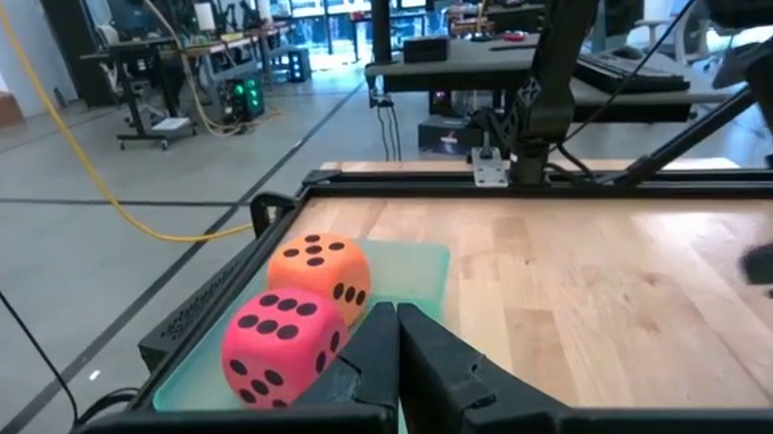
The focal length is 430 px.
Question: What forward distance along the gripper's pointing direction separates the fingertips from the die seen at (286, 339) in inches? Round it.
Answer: 7 inches

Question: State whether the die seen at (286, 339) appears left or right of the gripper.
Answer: left

